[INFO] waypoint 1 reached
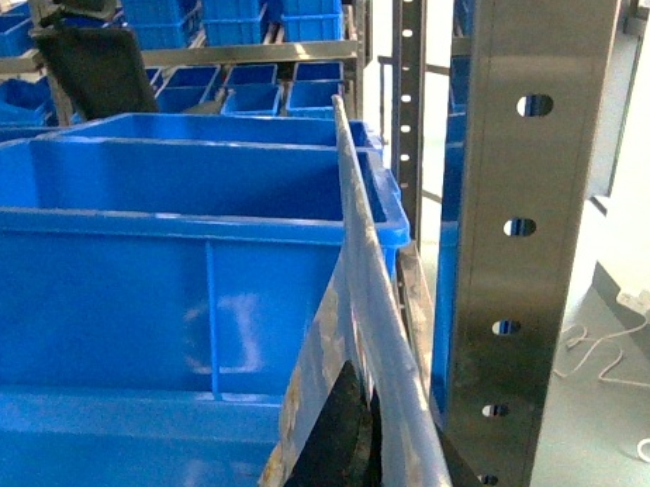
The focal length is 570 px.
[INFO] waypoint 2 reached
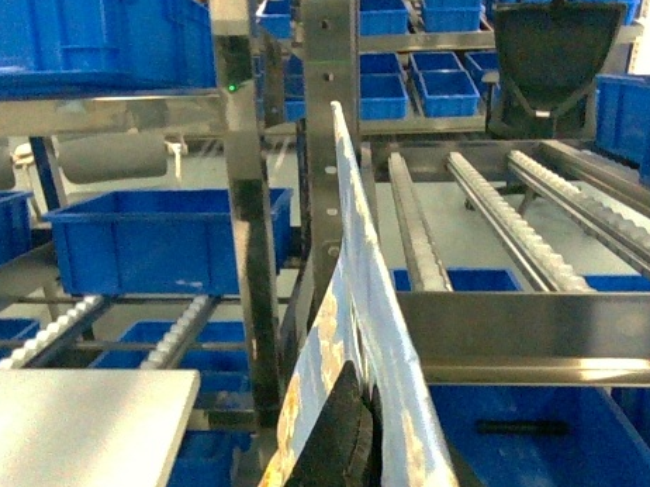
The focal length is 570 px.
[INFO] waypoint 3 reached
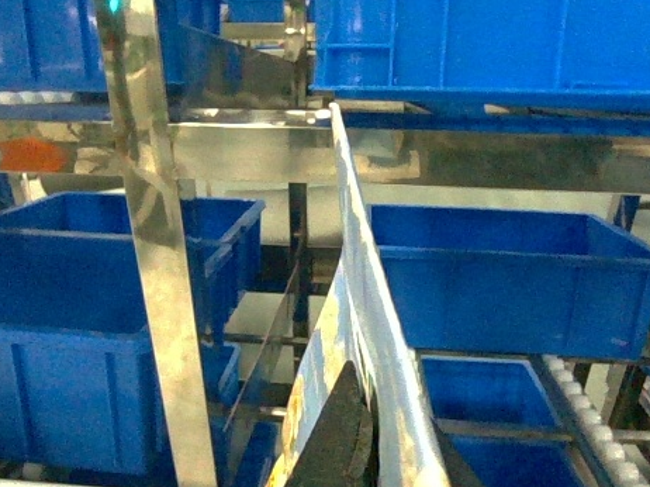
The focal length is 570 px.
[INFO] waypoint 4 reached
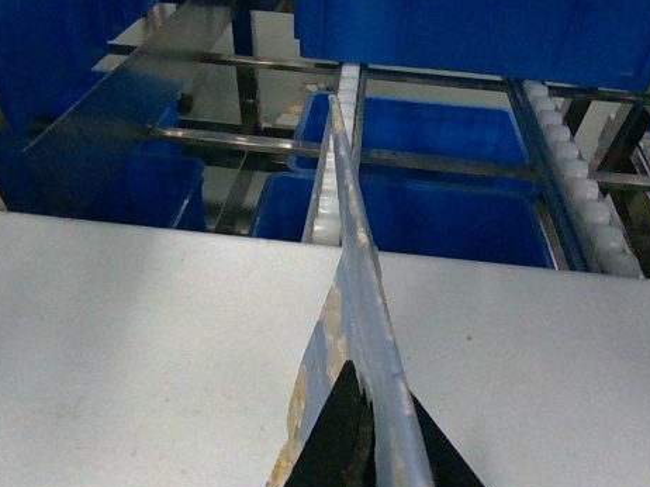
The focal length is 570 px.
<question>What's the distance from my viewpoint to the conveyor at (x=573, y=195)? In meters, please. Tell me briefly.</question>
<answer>It's 0.511 meters away.</answer>
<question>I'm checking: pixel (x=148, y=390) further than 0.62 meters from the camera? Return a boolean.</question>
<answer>False</answer>
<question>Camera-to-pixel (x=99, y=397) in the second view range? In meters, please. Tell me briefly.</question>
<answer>Estimated at 0.671 meters.</answer>
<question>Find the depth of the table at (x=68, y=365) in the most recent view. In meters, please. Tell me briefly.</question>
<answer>Depth: 0.294 meters.</answer>
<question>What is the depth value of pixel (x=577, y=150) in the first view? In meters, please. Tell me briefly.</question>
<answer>About 0.216 meters.</answer>
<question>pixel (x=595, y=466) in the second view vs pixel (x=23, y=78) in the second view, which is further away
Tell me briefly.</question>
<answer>Pixel (x=595, y=466) in the second view sits farther back.</answer>
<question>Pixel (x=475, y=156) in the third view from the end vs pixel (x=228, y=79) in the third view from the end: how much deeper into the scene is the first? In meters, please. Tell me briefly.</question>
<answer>Roughly 0.804 meters farther from the camera.</answer>
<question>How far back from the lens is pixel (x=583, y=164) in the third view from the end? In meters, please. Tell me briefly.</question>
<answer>Somewhere near 1.111 meters.</answer>
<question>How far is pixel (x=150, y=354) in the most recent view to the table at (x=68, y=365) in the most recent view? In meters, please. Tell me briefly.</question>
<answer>My estimate is 0.043 meters.</answer>
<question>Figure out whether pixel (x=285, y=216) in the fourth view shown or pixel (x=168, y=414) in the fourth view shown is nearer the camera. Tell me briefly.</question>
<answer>Pixel (x=168, y=414) in the fourth view shown sits closer.</answer>
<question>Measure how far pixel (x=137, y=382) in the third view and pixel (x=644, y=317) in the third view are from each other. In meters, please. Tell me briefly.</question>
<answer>Roughly 0.743 meters in a straight line.</answer>
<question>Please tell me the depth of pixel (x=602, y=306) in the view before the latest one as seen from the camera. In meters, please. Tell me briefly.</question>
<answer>Approximately 0.862 meters.</answer>
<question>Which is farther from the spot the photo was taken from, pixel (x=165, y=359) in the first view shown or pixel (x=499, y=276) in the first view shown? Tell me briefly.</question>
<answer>It would be pixel (x=165, y=359) in the first view shown.</answer>
